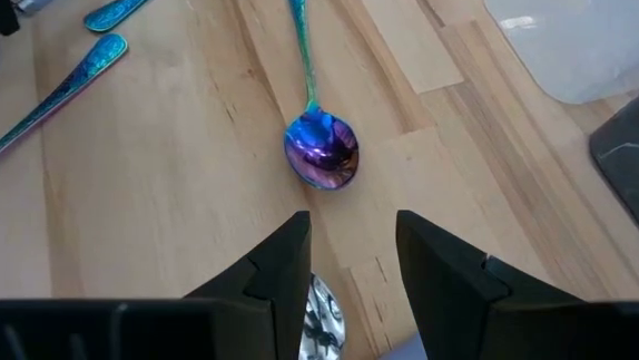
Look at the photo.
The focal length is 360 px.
[request] Would the gripper still be short of the teal-handled spoon at (x=108, y=49) after advancing 200 mm in the direction it points?
[reply] Nope
[request] Would the gripper still be short of the iridescent purple-bowled spoon at (x=321, y=140) after advancing 200 mm in the direction it points?
[reply] Nope
[request] How big is the sideways gap from the hand to the iridescent purple-bowled spoon at (x=321, y=140), and which way? Roughly is fine.
[reply] Left: 13 mm
[request] Horizontal and vertical move so the jaws point at the teal-handled spoon at (x=108, y=49)? Roughly is fine.
[reply] Left: 153 mm; up: 42 mm
